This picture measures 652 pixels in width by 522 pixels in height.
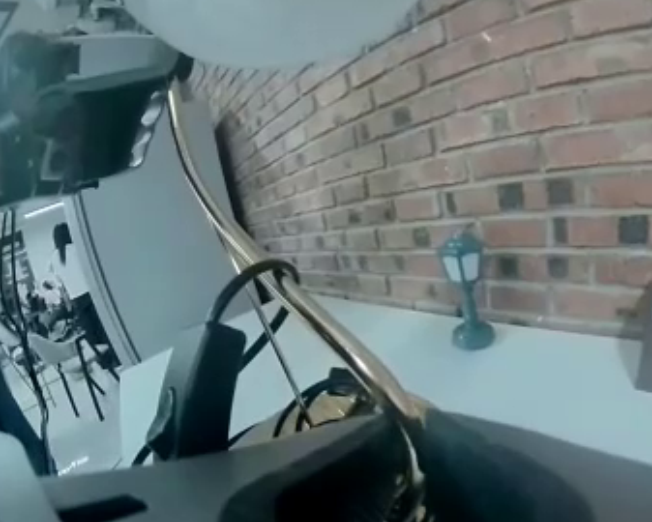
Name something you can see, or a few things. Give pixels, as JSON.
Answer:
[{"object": "cord", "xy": [254, 269]}]

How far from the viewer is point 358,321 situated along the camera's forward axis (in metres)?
0.670

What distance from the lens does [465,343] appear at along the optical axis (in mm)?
420

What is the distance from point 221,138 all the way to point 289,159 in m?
0.543

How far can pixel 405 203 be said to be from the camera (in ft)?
1.847

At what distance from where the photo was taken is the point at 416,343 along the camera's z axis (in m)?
0.496

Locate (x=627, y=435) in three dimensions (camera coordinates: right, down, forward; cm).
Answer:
(28.6, 18.0, 16.0)

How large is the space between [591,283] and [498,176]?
222 millimetres

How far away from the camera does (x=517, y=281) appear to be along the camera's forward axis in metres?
0.413

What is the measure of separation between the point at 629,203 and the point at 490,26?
331 mm

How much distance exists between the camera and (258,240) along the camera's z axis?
3.970 feet

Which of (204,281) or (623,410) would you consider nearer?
(623,410)

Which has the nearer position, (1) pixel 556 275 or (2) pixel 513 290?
(1) pixel 556 275

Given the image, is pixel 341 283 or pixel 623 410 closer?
pixel 623 410

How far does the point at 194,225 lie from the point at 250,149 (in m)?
0.324

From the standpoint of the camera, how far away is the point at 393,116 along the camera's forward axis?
51.9 cm

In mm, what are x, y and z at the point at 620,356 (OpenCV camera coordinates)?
(389, 133, 253)

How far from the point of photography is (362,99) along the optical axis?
565 millimetres
